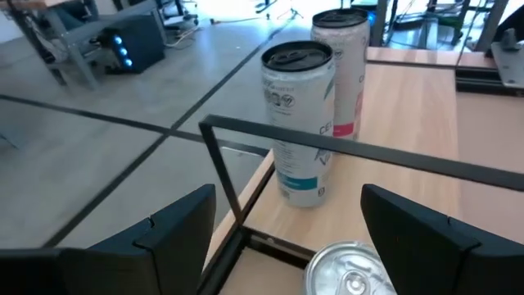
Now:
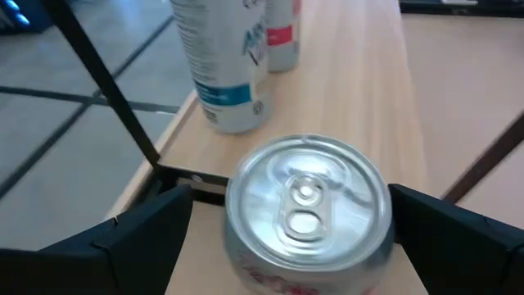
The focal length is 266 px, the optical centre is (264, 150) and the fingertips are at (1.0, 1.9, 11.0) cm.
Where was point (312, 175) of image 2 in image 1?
[360, 273]
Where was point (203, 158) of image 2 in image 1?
[276, 224]
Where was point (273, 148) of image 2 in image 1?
[335, 247]
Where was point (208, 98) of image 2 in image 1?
[285, 182]
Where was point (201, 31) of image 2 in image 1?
[287, 143]
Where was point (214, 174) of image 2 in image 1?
[284, 239]
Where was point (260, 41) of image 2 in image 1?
[328, 150]
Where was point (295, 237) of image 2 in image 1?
out of view
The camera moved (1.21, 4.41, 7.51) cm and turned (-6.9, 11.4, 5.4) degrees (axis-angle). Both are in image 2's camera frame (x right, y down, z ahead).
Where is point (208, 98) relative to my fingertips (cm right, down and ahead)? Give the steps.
In image 1: (285, 182)
Lens distortion: small
With the camera's turn undone = (285, 182) rotated by (6.9, -11.4, -5.4) degrees = (233, 150)
Shift in y = 150 - 98 = 52 px
Pixels from centre = 150 - 150 = 0 px
Depth = (focal length × move down - pixels from centre × move ahead) / shift = (266 × 4.41 - 0 × 7.51) / 52 = (1173.06 - 0) / 52 = 1173.06 / 52 = 22.6 cm
Right of the camera = (x - centre x) × depth / focal length = (208 - 264) × 22.6 / 266 = -4.8 cm
Down from the camera = (y - centre y) × depth / focal length = (98 - 150) × 22.6 / 266 = -4.4 cm
Offset = (right, down, depth) - fingertips = (-4.8, -4.4, 22.6) - (1.0, 1.9, 11.0) = (-5.8, -6.3, 11.6) cm
Between the fingers? no
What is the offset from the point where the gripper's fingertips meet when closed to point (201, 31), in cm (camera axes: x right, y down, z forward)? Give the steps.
In image 1: (287, 143)
Lens distortion: small
With the camera's turn undone = (287, 143) rotated by (6.9, -11.4, -5.4) degrees = (232, 111)
Shift in y = 111 - 31 = 80 px
Pixels from centre = 111 - 150 = -39 px
Depth = (focal length × move down - pixels from centre × move ahead) / shift = (266 × 4.41 - (-39) × 7.51) / 80 = (1173.06 - (-292.89)) / 80 = 1465.95 / 80 = 18.3 cm
Right of the camera = (x - centre x) × depth / focal length = (201 - 264) × 18.3 / 266 = -4.3 cm
Down from the camera = (y - centre y) × depth / focal length = (31 - 150) × 18.3 / 266 = -8.2 cm
Offset = (right, down, depth) - fingertips = (-4.3, -8.2, 18.3) - (1.0, 1.9, 11.0) = (-5.3, -10.1, 7.3) cm
Between the fingers? no
